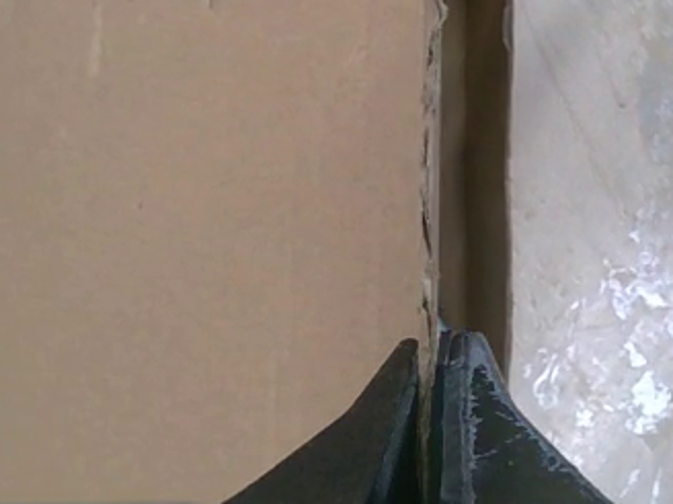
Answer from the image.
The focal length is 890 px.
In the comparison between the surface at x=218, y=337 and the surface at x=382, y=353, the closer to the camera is the surface at x=382, y=353.
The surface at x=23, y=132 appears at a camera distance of 24.3 cm.
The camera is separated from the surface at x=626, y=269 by 35.3 cm.
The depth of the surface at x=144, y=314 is 21.2 cm.
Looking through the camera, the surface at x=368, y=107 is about 18.3 cm away.
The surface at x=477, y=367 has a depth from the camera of 12.9 cm.
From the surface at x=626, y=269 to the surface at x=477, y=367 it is 24.5 cm.
